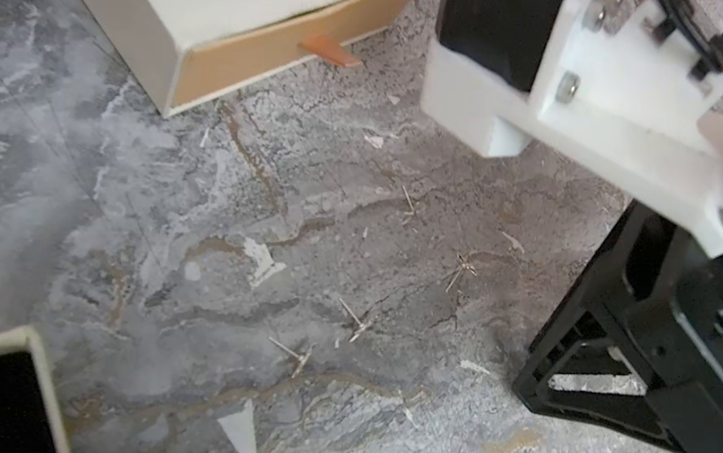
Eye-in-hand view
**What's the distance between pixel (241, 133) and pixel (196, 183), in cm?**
2.1 cm

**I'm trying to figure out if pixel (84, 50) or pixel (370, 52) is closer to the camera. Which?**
Pixel (84, 50)

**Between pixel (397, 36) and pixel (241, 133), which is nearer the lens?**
Pixel (241, 133)

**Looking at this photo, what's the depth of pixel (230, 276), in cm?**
17.5 cm

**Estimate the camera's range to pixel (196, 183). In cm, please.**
18.0 cm

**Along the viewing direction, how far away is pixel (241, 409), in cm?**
16.6 cm

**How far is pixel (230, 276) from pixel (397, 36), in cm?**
10.8 cm

